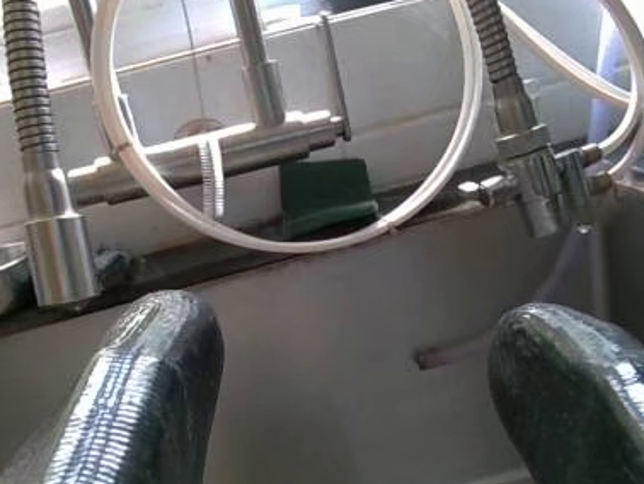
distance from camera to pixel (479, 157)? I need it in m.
0.502
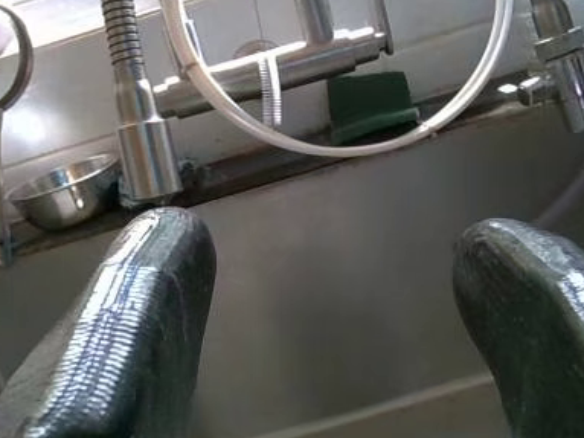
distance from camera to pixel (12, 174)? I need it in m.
0.477
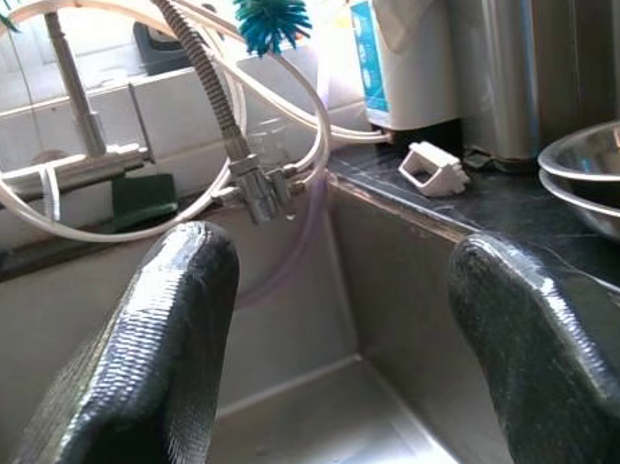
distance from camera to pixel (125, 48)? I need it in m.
0.585
